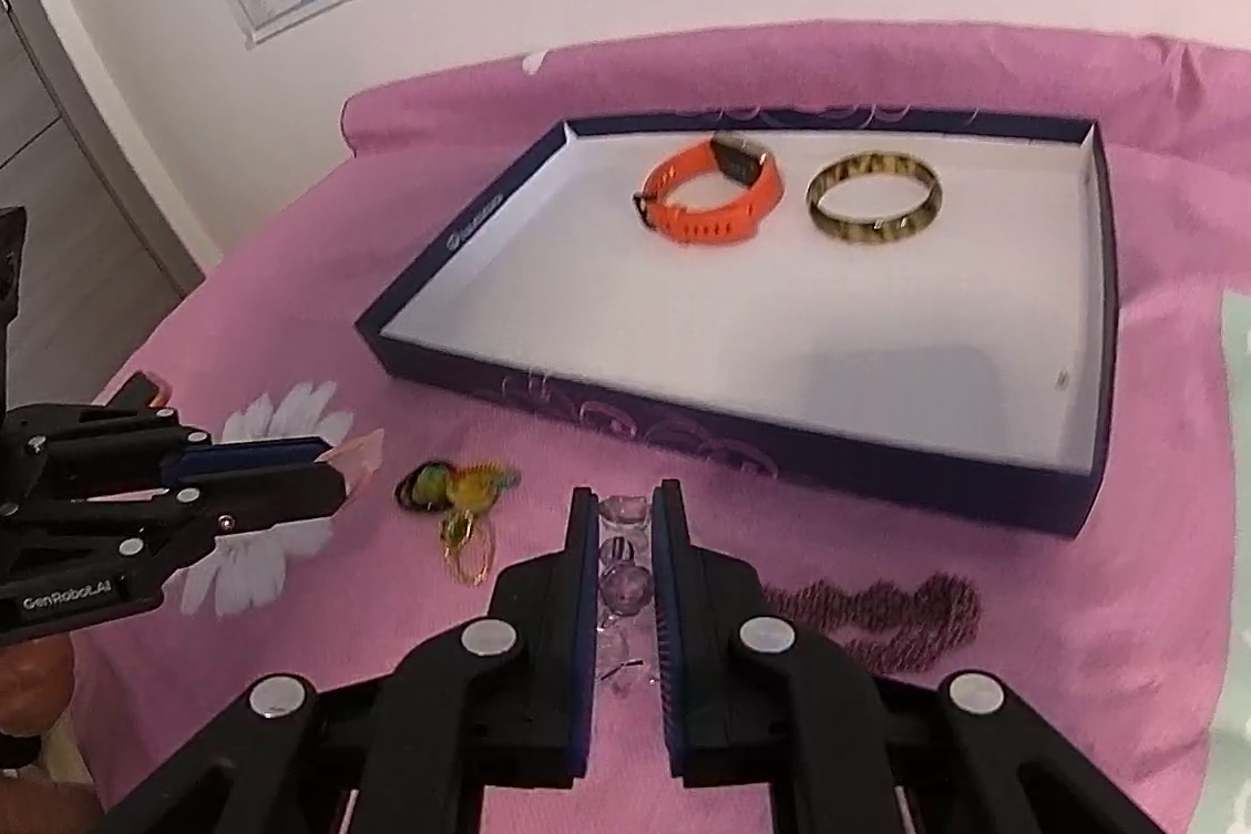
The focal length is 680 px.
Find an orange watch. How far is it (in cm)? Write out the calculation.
Location: (729, 155)
Endpoints: (648, 227), (776, 163)
Size in pixels = sqrt((776 - 648)**2 + (227 - 163)**2) = 143 px
Actual size ~ 6.6 cm
Distance from the camera = focal length * actual size / size in pixels = 680 * 6.6 / 143 = 31.4 cm
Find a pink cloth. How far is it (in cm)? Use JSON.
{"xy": [1099, 650], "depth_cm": 12.9}
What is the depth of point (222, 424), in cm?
33.5
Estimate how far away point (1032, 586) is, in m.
0.15
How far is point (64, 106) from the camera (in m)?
0.99
